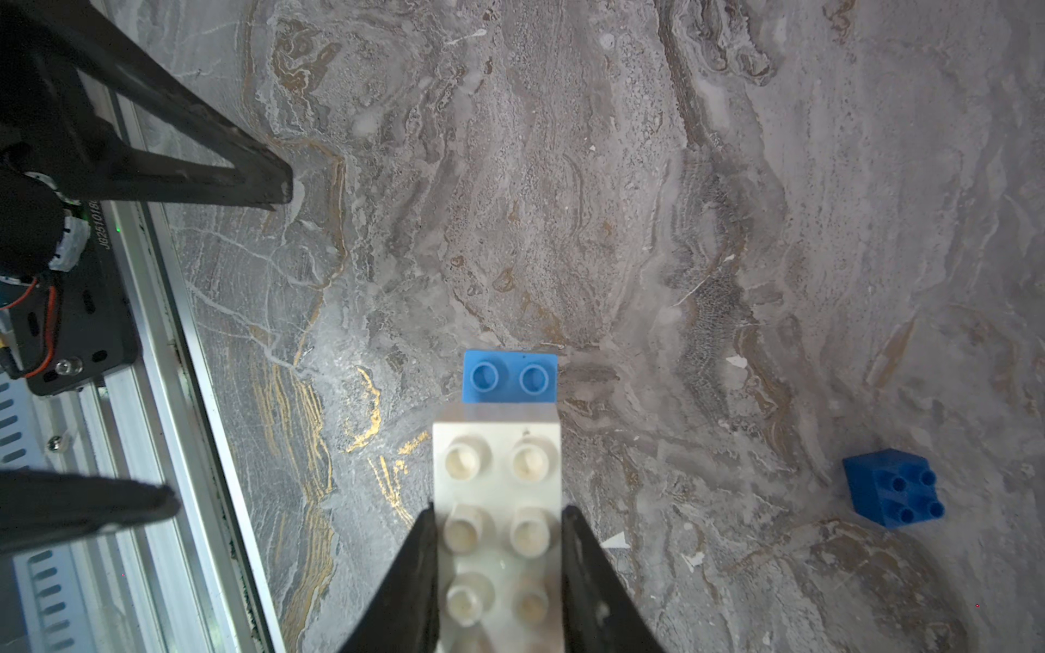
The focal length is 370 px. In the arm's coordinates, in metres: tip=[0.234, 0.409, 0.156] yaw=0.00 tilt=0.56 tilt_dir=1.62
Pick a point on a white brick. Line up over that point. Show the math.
White brick: at (497, 446)
Spot straight below the gripper: (504, 530)
Offset right in the image ≈ -0.002 m
Offset up in the image ≈ 0.022 m
Image right, in the arm's axes = (cos(yaw), sin(yaw)) = (cos(0.00), sin(0.00)) = (1.000, 0.000)
Image up, in the arm's axes = (-sin(yaw), cos(yaw)) = (0.000, 1.000)
Move = offset right · image right + offset up · image up = -0.002 · (1.000, 0.000) + 0.022 · (0.000, 1.000) = (-0.002, 0.022) m
New position = tip + move = (0.234, 0.409) + (-0.002, 0.022) = (0.232, 0.431) m
Distance to move = √((-0.002)² + 0.022²) = 0.022 m
Lined up before moving (within 0.02 m)? 0.022 ≥ 0.02, so no
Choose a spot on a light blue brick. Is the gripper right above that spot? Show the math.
Light blue brick: at (509, 375)
Spot straight below the gripper: (504, 530)
Offset right in the image ≈ 0.001 m
Offset up in the image ≈ 0.037 m
Image right, in the arm's axes = (cos(yaw), sin(yaw)) = (cos(0.00), sin(0.00)) = (1.000, 0.000)
Image up, in the arm's axes = (-sin(yaw), cos(yaw)) = (0.000, 1.000)
Move = offset right · image right + offset up · image up = 0.001 · (1.000, 0.000) + 0.037 · (0.000, 1.000) = (0.001, 0.037) m
New position = tip + move = (0.234, 0.409) + (0.001, 0.037) = (0.235, 0.446) m
Distance to move = √(0.001² + 0.037²) = 0.037 m
Lined up (within 0.02 m)? 0.037 ≥ 0.02, so no
